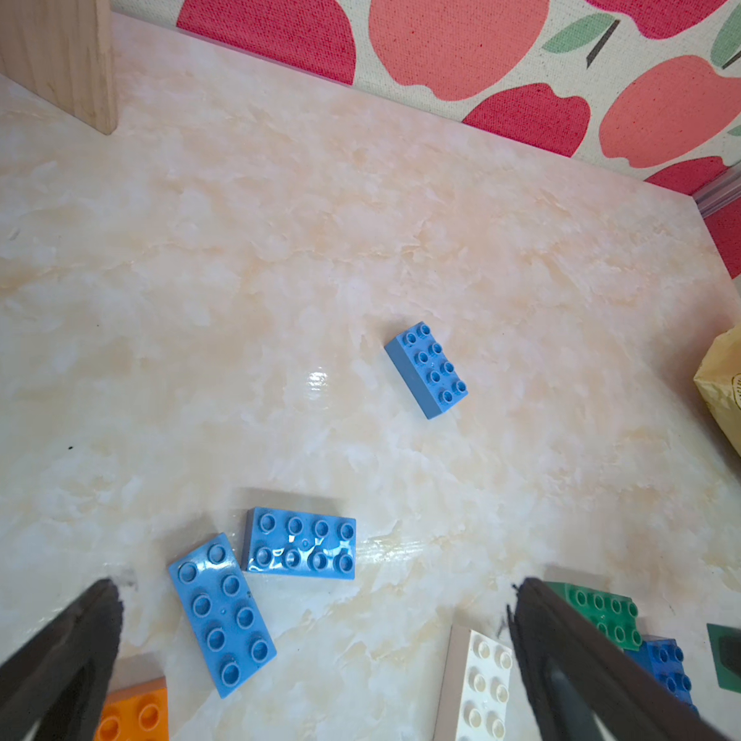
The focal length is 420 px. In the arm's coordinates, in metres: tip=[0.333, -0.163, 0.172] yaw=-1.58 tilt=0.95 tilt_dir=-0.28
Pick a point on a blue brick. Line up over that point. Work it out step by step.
Blue brick: pixel (227, 623)
Where the gripper would land: (225, 580)
Offset right in the image ≈ 0.003 m
Offset up in the image ≈ -0.019 m
Image right, in the arm's axes = (cos(yaw), sin(yaw)) = (cos(-1.58), sin(-1.58)) = (-0.009, -1.000)
Image up, in the arm's axes = (-sin(yaw), cos(yaw)) = (1.000, -0.009)
Move = offset right · image right + offset up · image up = 0.003 · (-0.009, -1.000) + (-0.019) · (1.000, -0.009) = (-0.019, -0.003) m
New position = tip + move = (0.333, -0.163) + (-0.019, -0.003) = (0.314, -0.166) m
Distance to move = √((-0.019)² + (-0.003)²) = 0.019 m
Lined up already (within 0.02 m)? 0.019 < 0.02, so yes
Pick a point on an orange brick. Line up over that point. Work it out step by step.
Orange brick: pixel (137, 706)
Where the gripper would land: (225, 580)
Offset right in the image ≈ -0.035 m
Offset up in the image ≈ -0.048 m
Image right, in the arm's axes = (cos(yaw), sin(yaw)) = (cos(-1.58), sin(-1.58)) = (-0.009, -1.000)
Image up, in the arm's axes = (-sin(yaw), cos(yaw)) = (1.000, -0.009)
Move = offset right · image right + offset up · image up = -0.035 · (-0.009, -1.000) + (-0.048) · (1.000, -0.009) = (-0.048, 0.035) m
New position = tip + move = (0.333, -0.163) + (-0.048, 0.035) = (0.285, -0.128) m
Distance to move = √((-0.048)² + 0.035²) = 0.059 m
Lined up already (within 0.02 m)? 0.059 ≥ 0.02, so no
